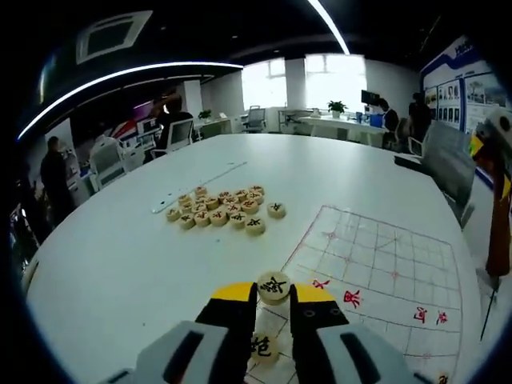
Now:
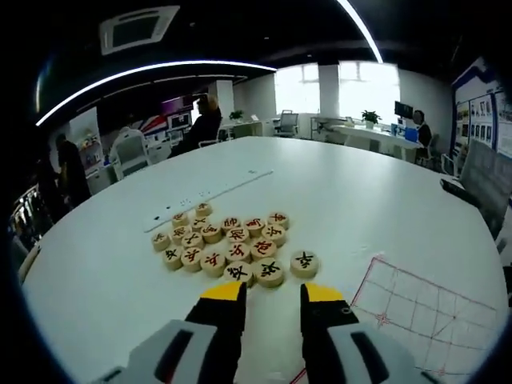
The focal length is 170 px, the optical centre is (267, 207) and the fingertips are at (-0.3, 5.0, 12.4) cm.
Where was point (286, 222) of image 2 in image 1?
[262, 190]
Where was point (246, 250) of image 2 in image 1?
[238, 206]
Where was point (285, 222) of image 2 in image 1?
[261, 190]
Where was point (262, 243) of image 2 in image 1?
[247, 202]
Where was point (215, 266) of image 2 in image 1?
[220, 218]
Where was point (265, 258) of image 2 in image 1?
[251, 210]
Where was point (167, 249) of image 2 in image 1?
[181, 216]
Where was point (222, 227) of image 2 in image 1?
[219, 198]
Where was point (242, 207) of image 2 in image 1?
[229, 186]
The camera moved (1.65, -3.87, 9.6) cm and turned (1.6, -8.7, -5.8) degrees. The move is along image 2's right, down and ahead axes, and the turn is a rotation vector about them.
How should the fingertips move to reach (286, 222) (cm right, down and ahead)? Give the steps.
Match in image 1: (262, 190)
Lens distortion: small
Without the rotation = (262, 190) rotated by (-1.6, 8.7, 5.8) degrees = (289, 196)
Shift in y = 196 − 222 = -26 px
Pixels from centre = 196 − 207 = -11 px
Depth = (focal length × move down − pixels from centre × move ahead) ÷ shift = (170 × (-3.87) − (-11) × 9.6) ÷ (-26) = (-657.9 − (-105.6)) ÷ (-26) = -552.3 ÷ (-26) = 21.2 cm
Right of the camera = (x − centre x) × depth ÷ focal length = (286 − 267) × 21.2 ÷ 170 = 2.4 cm
Down from the camera = (y − centre y) × depth ÷ focal length = (222 − 207) × 21.2 ÷ 170 = 1.9 cm
From the fingertips = (right, down, depth) − fingertips = (2.4, 1.9, 21.2) − (-0.3, 5.0, 12.4) = (2.7, -3.1, 8.8) cm
Between the fingers? no
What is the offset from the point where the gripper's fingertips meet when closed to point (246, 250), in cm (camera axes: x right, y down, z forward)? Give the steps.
Match in image 1: (238, 206)
Lens distortion: small
Without the rotation = (238, 206) rotated by (-1.6, 8.7, 5.8) degrees = (264, 209)
Shift in y = 209 − 250 = -41 px
Pixels from centre = 209 − 207 = 2 px
Depth = (focal length × move down − pixels from centre × move ahead) ÷ shift = (170 × (-3.87) − 2 × 9.6) ÷ (-41) = (-657.9 − 19.2) ÷ (-41) = -677.1 ÷ (-41) = 16.5 cm
Right of the camera ≈ -2.2 cm
Down from the camera ≈ 4.3 cm
From the fingertips = (right, down, depth) − fingertips = (-2.2, 4.3, 16.5) − (-0.3, 5.0, 12.4) = (-1.9, -0.7, 4.1) cm
Between the fingers? no
